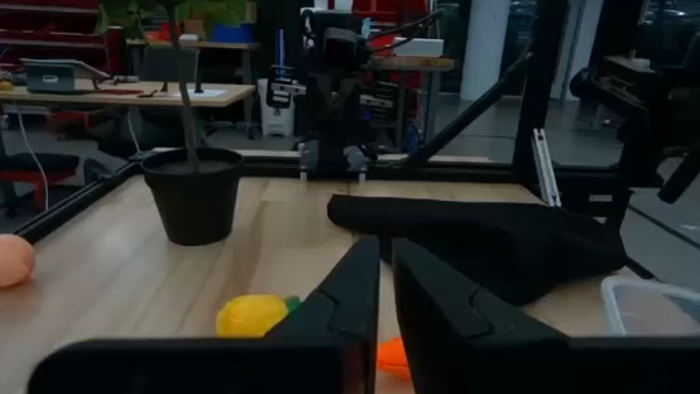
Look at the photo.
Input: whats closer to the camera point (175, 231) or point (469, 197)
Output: Point (175, 231).
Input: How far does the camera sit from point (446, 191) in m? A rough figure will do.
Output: 0.72 metres.
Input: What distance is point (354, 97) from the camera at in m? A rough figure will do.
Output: 0.56 metres.
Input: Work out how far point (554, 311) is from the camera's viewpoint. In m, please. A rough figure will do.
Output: 0.40 metres.
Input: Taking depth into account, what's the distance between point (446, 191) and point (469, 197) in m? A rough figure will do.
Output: 0.04 metres.
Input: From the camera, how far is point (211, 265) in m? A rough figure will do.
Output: 0.45 metres.
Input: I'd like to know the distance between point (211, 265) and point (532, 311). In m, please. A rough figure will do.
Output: 0.34 metres.
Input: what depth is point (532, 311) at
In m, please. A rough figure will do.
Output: 0.40 metres.
